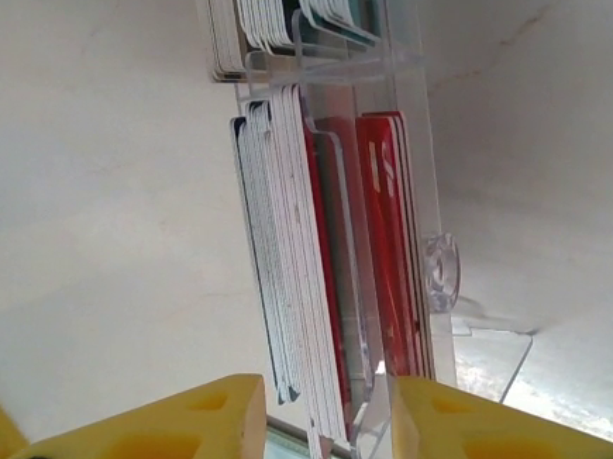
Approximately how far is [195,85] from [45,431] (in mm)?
315

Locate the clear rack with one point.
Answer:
(444, 265)

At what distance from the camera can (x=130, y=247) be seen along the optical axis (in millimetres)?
318

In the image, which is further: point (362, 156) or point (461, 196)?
point (461, 196)

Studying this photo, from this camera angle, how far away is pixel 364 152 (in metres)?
0.119

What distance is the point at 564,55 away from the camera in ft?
0.563

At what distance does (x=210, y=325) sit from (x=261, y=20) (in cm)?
20.6

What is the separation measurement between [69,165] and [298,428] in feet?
0.657

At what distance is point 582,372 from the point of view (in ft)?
0.638

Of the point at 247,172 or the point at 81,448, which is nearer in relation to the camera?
the point at 81,448

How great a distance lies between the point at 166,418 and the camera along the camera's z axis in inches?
2.97

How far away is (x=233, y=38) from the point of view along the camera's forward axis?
173mm

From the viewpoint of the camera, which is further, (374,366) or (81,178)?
(81,178)

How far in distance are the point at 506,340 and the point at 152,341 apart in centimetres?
20.5

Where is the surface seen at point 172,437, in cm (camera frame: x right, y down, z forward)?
(-1.7, 2.7, 7.3)

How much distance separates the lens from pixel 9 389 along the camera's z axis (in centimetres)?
44.8

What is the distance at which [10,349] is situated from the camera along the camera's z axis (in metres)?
0.430

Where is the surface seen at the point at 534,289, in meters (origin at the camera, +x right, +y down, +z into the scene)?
(0.082, 0.021, 0.196)
